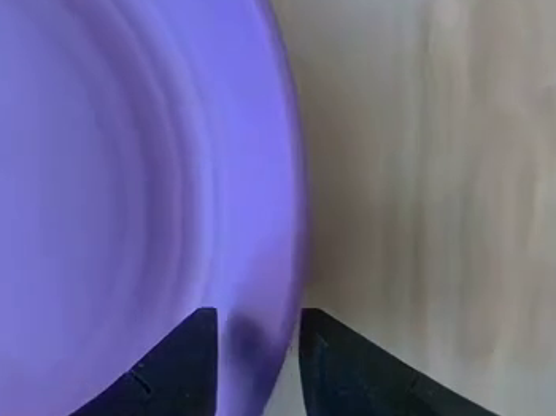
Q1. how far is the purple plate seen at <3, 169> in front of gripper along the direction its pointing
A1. 2.2 centimeters.

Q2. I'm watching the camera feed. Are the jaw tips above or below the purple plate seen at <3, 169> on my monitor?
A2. Below.

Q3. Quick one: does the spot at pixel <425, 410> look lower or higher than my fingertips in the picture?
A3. Lower.

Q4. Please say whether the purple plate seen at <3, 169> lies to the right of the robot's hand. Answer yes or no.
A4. No.

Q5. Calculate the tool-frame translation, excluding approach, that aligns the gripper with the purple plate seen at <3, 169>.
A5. Left by 6.0 centimeters / up by 3.1 centimeters.

